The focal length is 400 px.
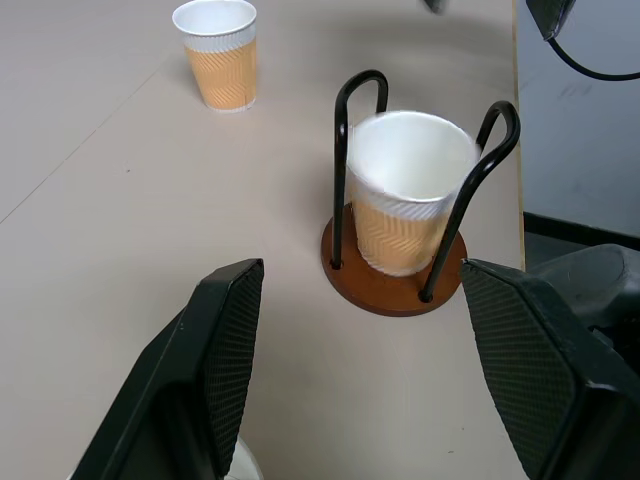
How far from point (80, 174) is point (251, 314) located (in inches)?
13.19

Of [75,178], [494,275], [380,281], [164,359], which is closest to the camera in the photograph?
[164,359]

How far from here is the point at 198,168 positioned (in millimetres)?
352

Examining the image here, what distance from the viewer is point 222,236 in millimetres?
306

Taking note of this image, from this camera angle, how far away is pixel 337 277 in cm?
27.3

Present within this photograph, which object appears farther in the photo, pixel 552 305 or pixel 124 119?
pixel 124 119

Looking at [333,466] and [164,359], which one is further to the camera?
[333,466]

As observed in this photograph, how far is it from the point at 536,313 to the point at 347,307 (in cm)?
20.5

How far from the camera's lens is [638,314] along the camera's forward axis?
0.40m

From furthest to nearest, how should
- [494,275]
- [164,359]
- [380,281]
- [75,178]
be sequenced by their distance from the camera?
[75,178] > [380,281] > [494,275] > [164,359]

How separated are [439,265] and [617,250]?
305mm

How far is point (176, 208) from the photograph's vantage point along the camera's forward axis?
0.32 m

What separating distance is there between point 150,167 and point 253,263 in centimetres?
29.8

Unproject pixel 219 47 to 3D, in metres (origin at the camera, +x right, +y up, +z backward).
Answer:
(-0.086, 0.167, -0.335)

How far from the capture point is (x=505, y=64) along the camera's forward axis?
17.10 inches

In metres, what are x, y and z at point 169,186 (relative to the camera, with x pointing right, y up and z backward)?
(-0.130, 0.048, -0.340)

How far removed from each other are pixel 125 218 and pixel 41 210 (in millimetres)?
76

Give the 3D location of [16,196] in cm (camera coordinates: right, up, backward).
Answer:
(-26.2, 3.9, -33.6)

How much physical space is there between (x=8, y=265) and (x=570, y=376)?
36.1cm

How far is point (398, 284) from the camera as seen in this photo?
26.8cm

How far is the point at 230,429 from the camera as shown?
0.242 feet

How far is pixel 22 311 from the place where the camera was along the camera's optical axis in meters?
0.27

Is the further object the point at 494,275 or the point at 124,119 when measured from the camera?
the point at 124,119
